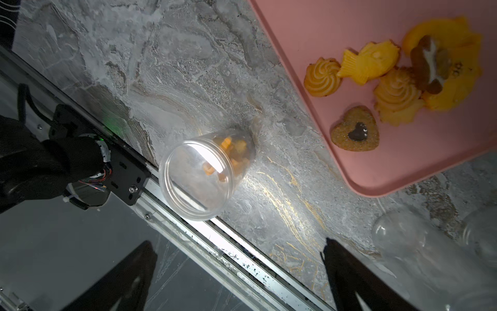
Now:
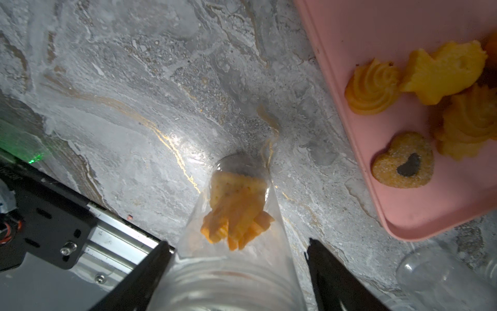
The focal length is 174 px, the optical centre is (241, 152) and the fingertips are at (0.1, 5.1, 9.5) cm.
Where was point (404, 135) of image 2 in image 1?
[350, 109]
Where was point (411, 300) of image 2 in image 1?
[394, 267]
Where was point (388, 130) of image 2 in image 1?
[340, 107]
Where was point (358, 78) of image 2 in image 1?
[310, 71]
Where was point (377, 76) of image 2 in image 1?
[320, 69]
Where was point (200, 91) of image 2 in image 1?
[212, 88]
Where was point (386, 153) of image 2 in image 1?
[339, 123]
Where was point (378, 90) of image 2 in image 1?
[323, 78]
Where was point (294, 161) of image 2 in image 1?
[274, 133]
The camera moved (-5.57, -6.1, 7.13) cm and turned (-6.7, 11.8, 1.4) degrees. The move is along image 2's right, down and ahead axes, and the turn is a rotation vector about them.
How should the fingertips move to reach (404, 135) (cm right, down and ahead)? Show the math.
Match in image 1: (350, 109)
Lens distortion: small
Corrected for the turn = (350, 109) rotated by (6.7, -11.8, -1.4) degrees = (307, 90)
Shift in x = 307 − 404 = -97 px
Pixels from centre = 307 − 241 = 66 px
Depth = (focal length × move right − pixels from centre × move ahead) ÷ shift = (174 × (-5.57) − 66 × 7.13) ÷ (-97) = (-969.18 − 470.58) ÷ (-97) = -1439.76 ÷ (-97) = 14.8 cm
Right of the camera ≈ 14.0 cm
Down from the camera ≈ -1.3 cm
Offset = (right, down, depth) − fingertips = (14.0, -1.3, 14.8) − (0.1, 5.1, 9.5) = (13.9, -6.4, 5.3) cm
Between the fingers? no
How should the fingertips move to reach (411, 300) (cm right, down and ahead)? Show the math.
Match in image 1: (394, 267)
Lens distortion: small
Corrected for the turn = (394, 267) rotated by (6.7, -11.8, -1.4) degrees = (335, 224)
Shift in x = 335 − 411 = -76 px
Pixels from centre = 335 − 241 = 94 px
Depth = (focal length × move right − pixels from centre × move ahead) ÷ shift = (174 × (-5.57) − 94 × 7.13) ÷ (-76) = (-969.18 − 670.22) ÷ (-76) = -1639.4 ÷ (-76) = 21.6 cm
Right of the camera ≈ 21.3 cm
Down from the camera ≈ 17.2 cm
Offset = (right, down, depth) − fingertips = (21.3, 17.2, 21.6) − (0.1, 5.1, 9.5) = (21.2, 12.1, 12.1) cm
Between the fingers? no
